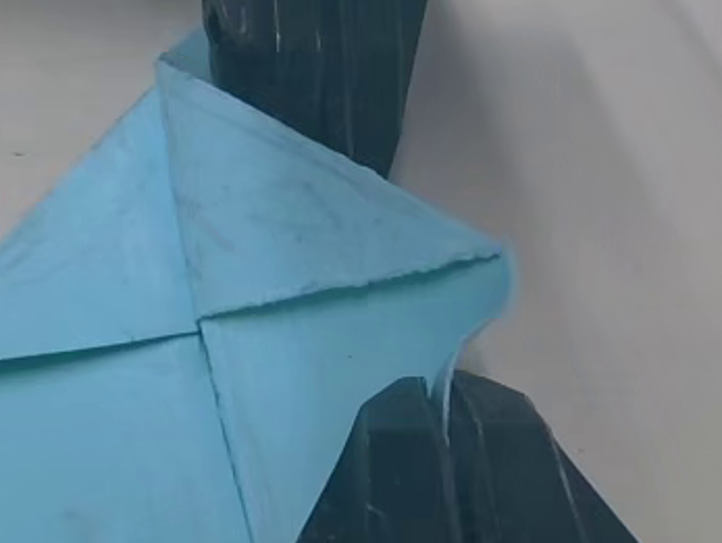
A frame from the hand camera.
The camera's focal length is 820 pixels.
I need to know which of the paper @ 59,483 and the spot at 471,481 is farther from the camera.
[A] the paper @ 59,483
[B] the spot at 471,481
[A] the paper @ 59,483
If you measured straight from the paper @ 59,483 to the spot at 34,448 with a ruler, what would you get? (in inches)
0.2 in
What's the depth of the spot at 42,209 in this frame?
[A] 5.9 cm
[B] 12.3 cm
[B] 12.3 cm
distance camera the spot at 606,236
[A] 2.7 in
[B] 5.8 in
[B] 5.8 in
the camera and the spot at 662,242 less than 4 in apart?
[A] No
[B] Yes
[A] No
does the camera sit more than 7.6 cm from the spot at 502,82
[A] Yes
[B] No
[A] Yes
